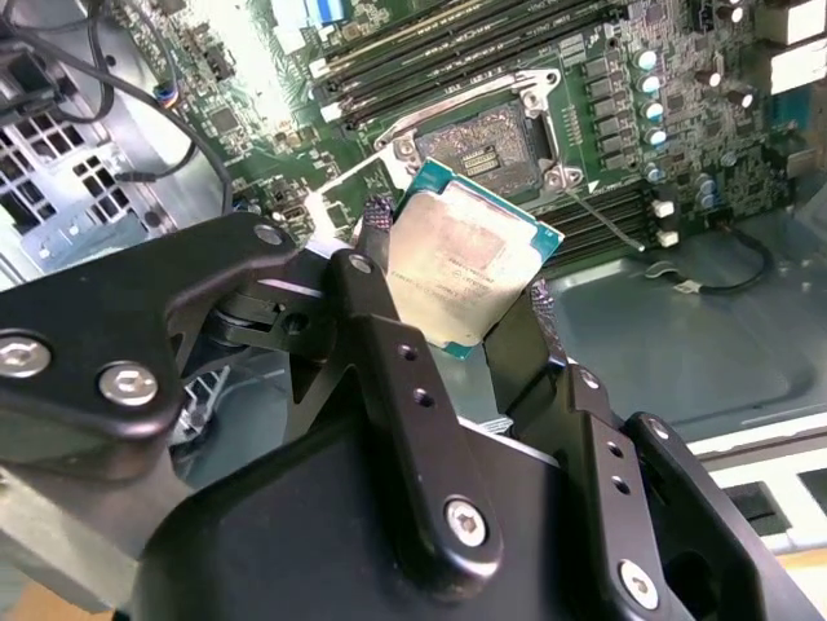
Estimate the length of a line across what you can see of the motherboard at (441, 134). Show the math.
Actual span ≈ 31.8 cm
Edge pixels: (204, 134), (809, 134)
Span in pixels = 809 - 204 = 605 px
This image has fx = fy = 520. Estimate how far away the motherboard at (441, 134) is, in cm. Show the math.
Depth = focal length × actual span / span in pixels = 520 × 31.8 / 605 = 27.3 cm
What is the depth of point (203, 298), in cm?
8.4
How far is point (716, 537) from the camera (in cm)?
8.9
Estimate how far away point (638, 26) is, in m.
0.245
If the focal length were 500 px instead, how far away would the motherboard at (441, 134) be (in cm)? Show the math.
Depth = focal length × actual span / span in pixels = 500 × 31.8 / 605 = 26.3 cm
